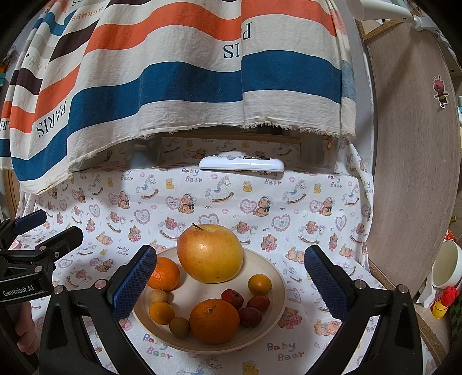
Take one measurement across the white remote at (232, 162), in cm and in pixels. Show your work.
True span ≈ 14.0 cm
Endpoints: (200, 161), (284, 166)
Apparent span = sqrt((284 - 200)^2 + (166 - 161)^2) = 84 px
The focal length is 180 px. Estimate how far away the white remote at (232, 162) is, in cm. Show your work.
Distance from the camera = focal length * true span / apparent span = 180 * 14.0 / 84 = 30.0 cm
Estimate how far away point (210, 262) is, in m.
0.20
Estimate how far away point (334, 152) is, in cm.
29.2
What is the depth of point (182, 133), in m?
0.41
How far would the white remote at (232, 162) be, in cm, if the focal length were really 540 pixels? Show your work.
Distance from the camera = focal length * true span / apparent span = 540 * 14.0 / 84 = 90.0 cm
